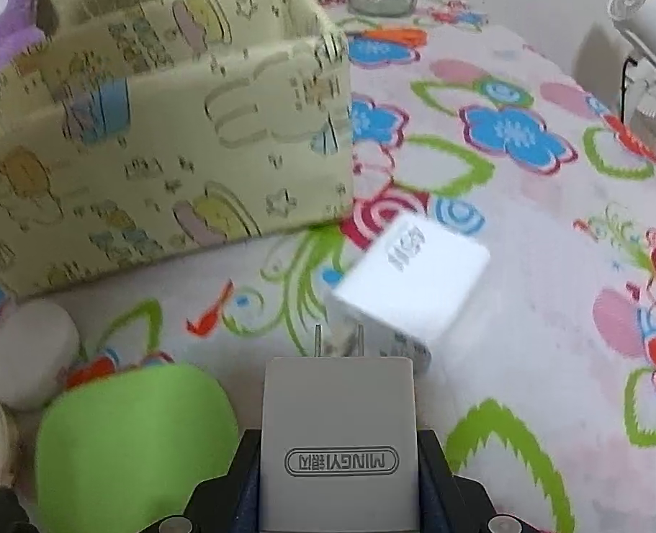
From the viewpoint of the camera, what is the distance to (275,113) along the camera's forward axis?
0.163 metres

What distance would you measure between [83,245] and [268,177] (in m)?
0.095

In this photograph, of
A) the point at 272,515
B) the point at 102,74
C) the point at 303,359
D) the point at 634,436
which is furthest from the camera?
the point at 102,74

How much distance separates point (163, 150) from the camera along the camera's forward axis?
0.532 ft

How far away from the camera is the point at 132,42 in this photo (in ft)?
0.821

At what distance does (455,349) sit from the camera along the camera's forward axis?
17.5 centimetres

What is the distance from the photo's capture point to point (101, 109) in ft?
0.465

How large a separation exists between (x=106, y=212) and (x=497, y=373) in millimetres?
179

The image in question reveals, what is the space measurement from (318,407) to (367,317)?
59 mm

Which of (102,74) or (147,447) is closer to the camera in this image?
(147,447)

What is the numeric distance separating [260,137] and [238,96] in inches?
0.82

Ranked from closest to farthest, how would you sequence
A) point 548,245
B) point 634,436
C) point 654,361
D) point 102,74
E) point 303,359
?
point 303,359 → point 634,436 → point 654,361 → point 548,245 → point 102,74

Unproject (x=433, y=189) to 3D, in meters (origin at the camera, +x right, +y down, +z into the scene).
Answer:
(0.058, -0.044, 0.240)

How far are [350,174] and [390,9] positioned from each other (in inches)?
13.83

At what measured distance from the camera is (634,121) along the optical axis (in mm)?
630

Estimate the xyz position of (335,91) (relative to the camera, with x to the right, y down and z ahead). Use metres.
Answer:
(0.002, -0.068, 0.164)

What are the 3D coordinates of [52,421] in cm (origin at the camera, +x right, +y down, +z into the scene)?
(-11.9, 6.2, 15.5)

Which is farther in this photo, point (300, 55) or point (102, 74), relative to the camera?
point (102, 74)

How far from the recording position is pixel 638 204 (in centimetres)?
23.3

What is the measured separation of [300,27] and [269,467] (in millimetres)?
198

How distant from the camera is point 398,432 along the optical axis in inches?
3.96

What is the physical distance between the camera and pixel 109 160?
0.158m

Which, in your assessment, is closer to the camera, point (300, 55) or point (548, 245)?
point (300, 55)
